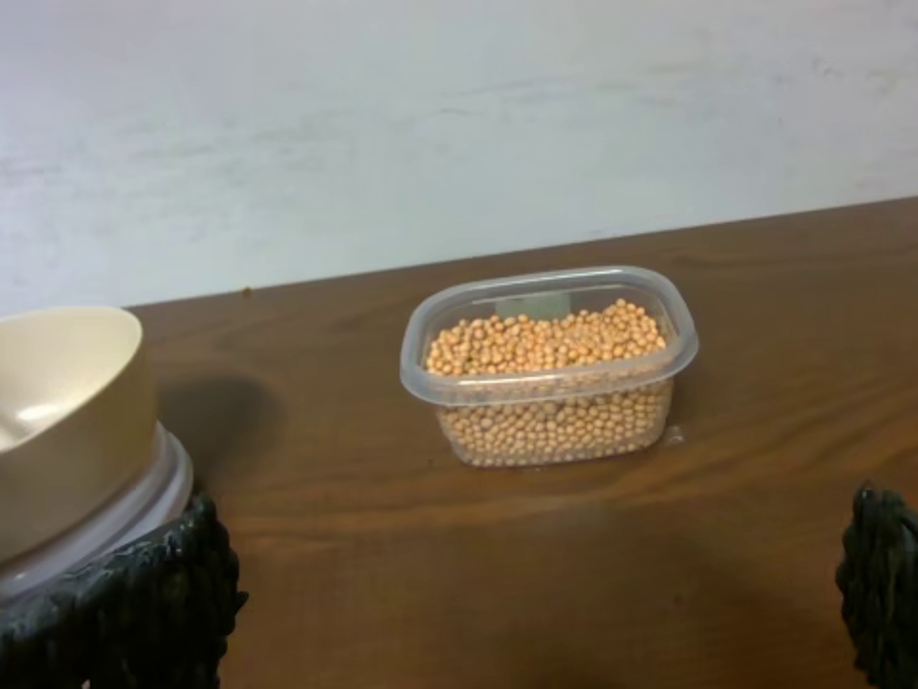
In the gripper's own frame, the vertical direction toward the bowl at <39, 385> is down.
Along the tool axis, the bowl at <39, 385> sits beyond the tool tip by 254 mm.
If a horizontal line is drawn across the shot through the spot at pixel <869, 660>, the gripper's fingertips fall above it.
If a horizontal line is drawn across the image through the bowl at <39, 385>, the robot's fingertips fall below it.
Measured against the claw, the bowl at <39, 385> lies left.
